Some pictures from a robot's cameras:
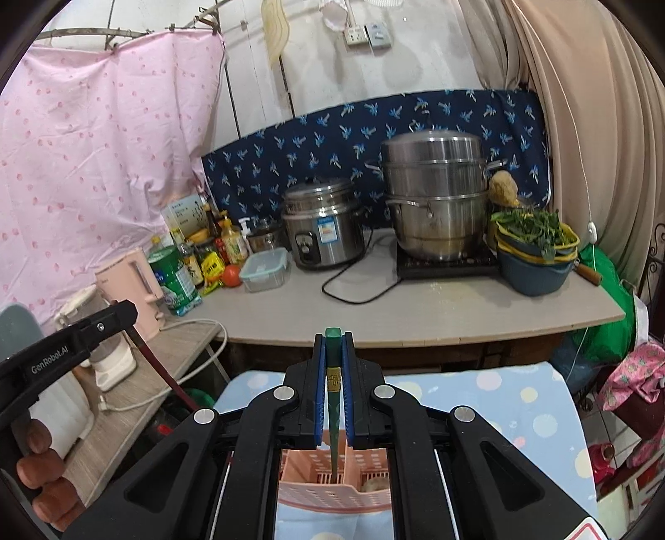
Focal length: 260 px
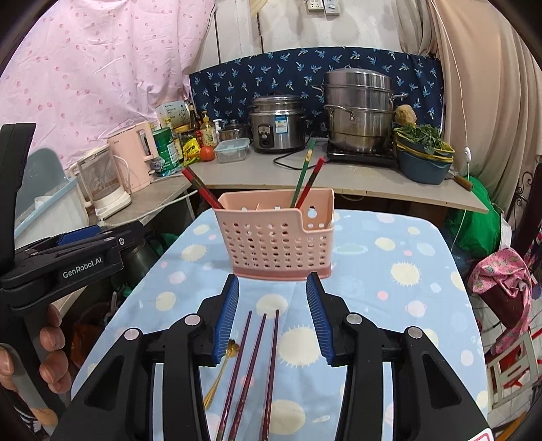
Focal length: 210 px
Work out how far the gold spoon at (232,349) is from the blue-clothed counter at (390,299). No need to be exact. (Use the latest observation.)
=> ~10 inches
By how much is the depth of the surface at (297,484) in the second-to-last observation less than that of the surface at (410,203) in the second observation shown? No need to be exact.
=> 17 inches
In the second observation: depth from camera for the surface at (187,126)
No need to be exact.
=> ~40 inches
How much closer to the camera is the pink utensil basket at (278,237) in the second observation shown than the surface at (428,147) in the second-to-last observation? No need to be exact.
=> 6 inches
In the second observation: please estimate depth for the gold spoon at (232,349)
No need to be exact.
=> ~10 inches
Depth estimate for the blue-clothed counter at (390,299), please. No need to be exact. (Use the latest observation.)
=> ~12 inches
